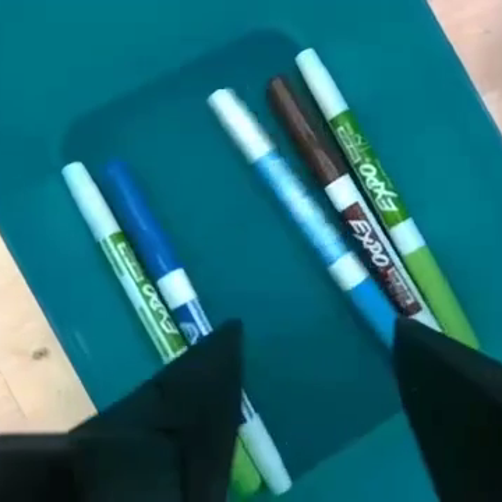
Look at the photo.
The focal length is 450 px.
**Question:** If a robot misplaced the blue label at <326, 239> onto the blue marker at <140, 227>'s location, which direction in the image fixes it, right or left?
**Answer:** right

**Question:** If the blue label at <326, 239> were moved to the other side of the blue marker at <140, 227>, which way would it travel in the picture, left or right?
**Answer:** left

